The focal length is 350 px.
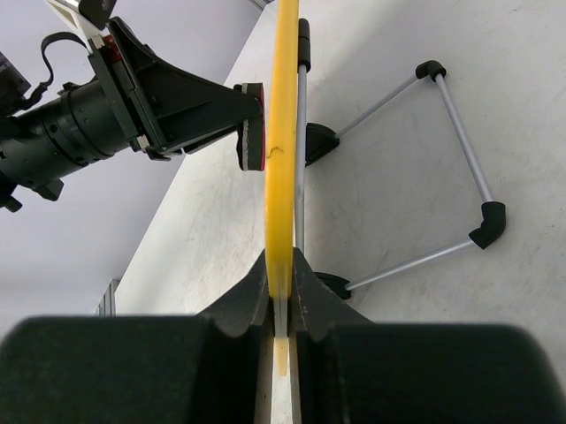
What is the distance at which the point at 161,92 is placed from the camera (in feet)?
0.835

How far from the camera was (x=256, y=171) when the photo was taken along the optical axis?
1.429ft

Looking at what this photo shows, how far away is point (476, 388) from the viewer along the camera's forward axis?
2.9 centimetres

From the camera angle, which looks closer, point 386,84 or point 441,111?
point 441,111

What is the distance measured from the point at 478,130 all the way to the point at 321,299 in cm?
18.3

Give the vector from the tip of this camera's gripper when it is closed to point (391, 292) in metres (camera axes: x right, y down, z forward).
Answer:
(0.069, 0.030, 0.068)

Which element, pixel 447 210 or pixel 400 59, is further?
pixel 400 59

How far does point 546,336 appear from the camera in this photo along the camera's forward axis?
0.149m

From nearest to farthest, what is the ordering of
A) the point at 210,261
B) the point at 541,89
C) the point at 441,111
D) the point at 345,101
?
the point at 541,89 < the point at 441,111 < the point at 345,101 < the point at 210,261

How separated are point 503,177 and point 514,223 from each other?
0.029 m

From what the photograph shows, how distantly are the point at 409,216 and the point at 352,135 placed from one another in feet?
0.372

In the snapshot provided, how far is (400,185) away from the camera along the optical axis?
245 mm

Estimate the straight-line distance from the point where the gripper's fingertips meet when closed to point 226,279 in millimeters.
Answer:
254

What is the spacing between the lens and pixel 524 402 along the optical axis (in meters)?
0.028

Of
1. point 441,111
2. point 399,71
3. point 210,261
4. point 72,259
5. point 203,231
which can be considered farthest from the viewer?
point 72,259

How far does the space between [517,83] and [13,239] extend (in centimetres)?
84.4

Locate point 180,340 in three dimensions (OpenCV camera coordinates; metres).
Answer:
(-0.009, 0.011, 0.031)

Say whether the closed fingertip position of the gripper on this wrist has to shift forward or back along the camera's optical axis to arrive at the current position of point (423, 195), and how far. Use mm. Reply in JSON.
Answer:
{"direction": "forward", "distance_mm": 77}

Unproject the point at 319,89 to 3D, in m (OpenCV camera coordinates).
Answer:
(0.040, -0.144, 0.389)

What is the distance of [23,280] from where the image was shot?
0.719 m

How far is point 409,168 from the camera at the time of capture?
9.63 inches

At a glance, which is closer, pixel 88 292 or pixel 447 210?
pixel 447 210

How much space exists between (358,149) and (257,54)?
411 mm

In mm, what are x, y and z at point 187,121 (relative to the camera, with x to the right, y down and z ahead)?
(-73, -72, 260)

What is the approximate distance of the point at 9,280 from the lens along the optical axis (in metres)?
0.707

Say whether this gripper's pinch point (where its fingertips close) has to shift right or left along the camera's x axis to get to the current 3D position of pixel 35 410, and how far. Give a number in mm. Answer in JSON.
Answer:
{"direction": "left", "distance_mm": 19}

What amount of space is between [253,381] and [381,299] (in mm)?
181
